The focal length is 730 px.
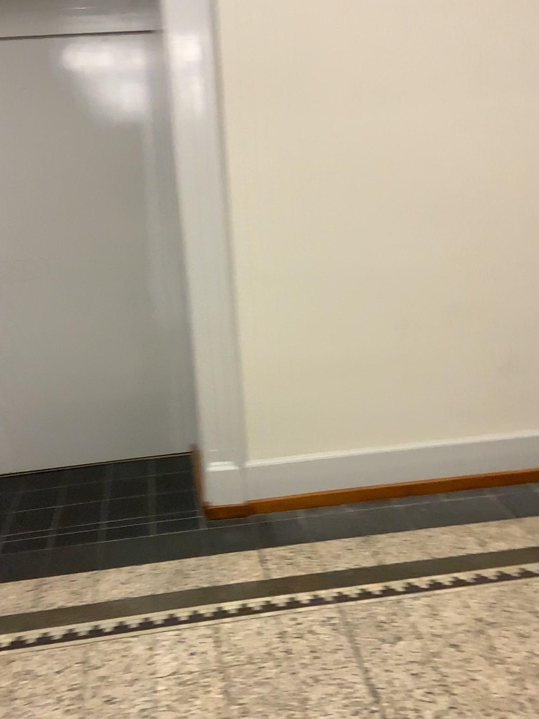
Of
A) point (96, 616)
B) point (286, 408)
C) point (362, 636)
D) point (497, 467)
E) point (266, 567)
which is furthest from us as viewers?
point (497, 467)

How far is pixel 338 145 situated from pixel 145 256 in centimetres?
109

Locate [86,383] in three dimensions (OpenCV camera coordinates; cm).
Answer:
(-89, 12, 352)

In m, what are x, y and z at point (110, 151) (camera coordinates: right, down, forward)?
(-0.71, -0.93, 3.23)

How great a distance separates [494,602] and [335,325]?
1.16 meters

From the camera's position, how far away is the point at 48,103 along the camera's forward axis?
3.12 m

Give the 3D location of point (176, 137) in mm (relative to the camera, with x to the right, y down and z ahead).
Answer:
(-335, -792, 2595)

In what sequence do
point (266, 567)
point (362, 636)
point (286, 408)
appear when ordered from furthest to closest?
1. point (286, 408)
2. point (266, 567)
3. point (362, 636)

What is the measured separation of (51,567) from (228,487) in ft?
2.46

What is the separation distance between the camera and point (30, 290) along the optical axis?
11.0 feet

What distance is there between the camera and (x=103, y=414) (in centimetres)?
358

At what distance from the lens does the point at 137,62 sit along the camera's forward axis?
10.3 ft

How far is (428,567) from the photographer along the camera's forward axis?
8.64ft

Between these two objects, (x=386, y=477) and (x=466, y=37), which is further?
(x=386, y=477)

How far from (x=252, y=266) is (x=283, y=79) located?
0.69 meters

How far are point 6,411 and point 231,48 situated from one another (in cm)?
198

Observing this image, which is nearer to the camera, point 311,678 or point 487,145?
point 311,678

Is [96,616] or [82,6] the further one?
[82,6]

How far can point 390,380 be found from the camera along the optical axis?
3.06m

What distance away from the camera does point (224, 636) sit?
2325 mm

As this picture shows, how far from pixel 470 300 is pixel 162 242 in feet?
4.46

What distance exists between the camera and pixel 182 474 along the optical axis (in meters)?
3.51

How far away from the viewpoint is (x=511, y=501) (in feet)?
10.0
